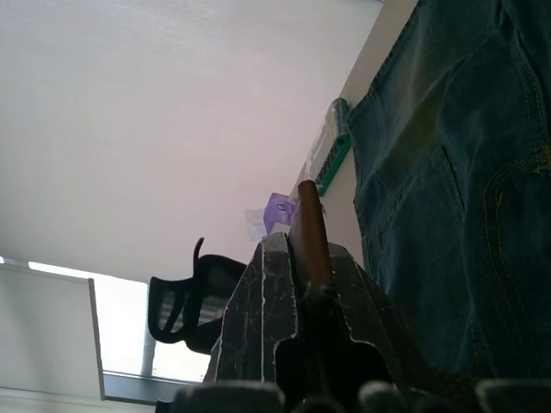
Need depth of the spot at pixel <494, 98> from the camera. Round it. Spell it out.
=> Twenty-three centimetres
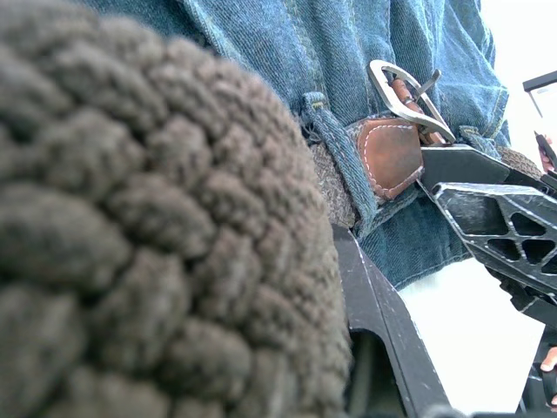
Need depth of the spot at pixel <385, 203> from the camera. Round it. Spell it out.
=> Twelve centimetres
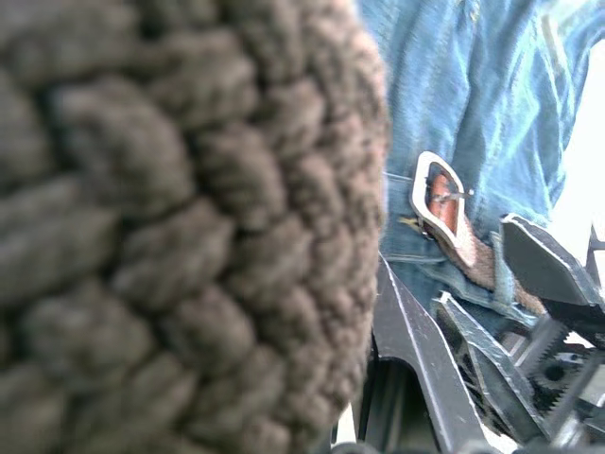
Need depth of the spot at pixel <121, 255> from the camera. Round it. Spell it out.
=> Four centimetres
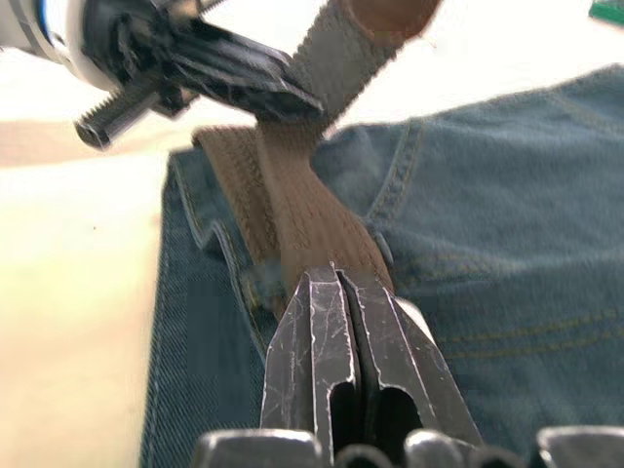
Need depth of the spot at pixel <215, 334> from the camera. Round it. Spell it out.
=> Thirteen centimetres
